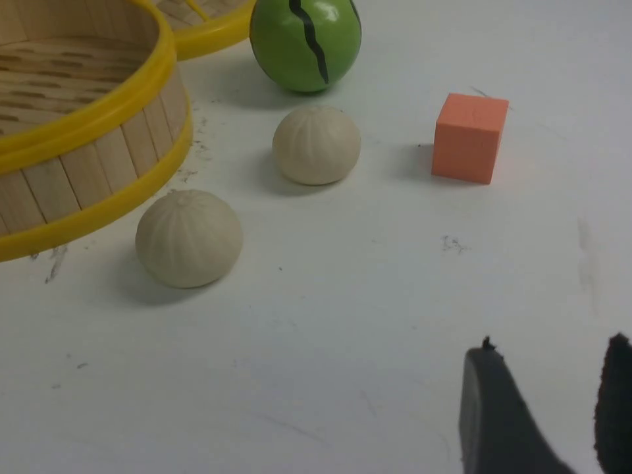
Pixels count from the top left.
In the real scene, the spot at 47,417 and the spot at 31,173 are separated by 11.8 cm, point to point.
The actual distance between the spot at 32,392 and the spot at 39,436 is close to 2.3 cm.
The distance from the spot at 224,108 to the spot at 443,226 is 18.4 cm.
Checking the spot at 39,436 against the spot at 31,173, the farther from the camera turns out to be the spot at 31,173.
The spot at 47,417 sits 24.9 cm from the camera.
